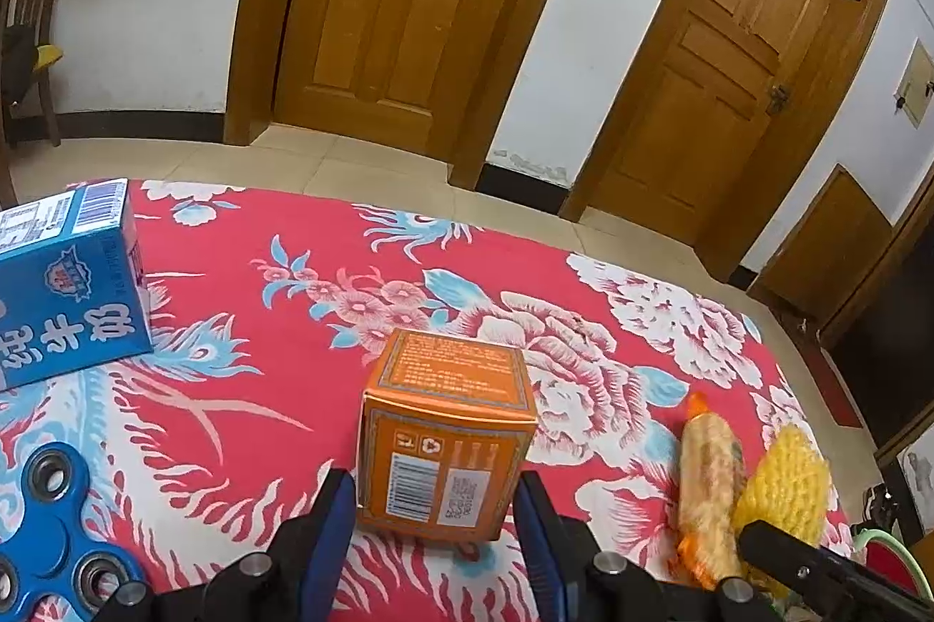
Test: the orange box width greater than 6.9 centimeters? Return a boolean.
false

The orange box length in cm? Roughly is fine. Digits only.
6

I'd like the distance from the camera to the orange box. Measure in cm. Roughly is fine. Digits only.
10

